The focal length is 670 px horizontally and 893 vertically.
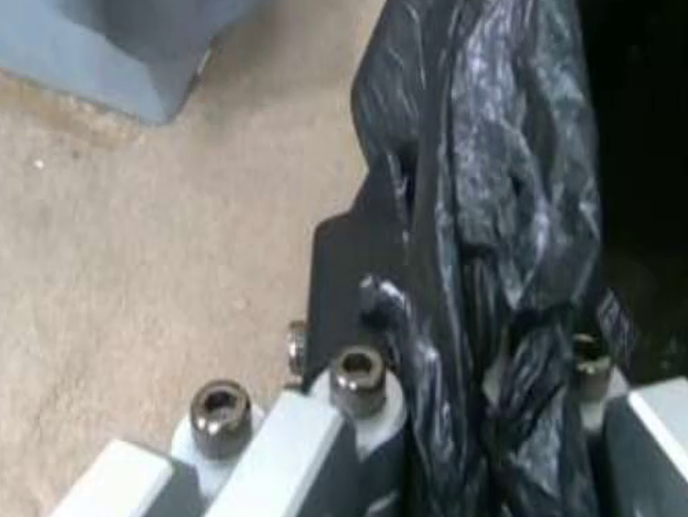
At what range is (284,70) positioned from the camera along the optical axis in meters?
0.574

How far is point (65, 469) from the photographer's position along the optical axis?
0.448m

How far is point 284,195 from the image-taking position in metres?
0.524

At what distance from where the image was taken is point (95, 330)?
1.599 ft

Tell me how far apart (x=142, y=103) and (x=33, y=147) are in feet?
0.333

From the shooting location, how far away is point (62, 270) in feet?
1.674

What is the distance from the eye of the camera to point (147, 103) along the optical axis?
54.2 cm

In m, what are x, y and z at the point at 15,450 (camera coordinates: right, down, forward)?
(-0.222, 0.097, 0.456)

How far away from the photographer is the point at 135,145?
55.4cm

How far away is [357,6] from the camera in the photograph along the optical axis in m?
0.597

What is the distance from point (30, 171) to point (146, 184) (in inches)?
4.00

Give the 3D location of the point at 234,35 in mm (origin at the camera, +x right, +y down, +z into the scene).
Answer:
(-98, -150, 595)

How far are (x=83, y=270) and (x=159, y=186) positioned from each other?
7.6 cm

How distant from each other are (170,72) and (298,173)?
0.118 m

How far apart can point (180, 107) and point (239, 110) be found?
0.051 metres

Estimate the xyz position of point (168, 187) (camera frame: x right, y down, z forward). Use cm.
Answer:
(-14.0, -4.2, 53.4)

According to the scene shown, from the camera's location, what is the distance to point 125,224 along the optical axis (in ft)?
1.718
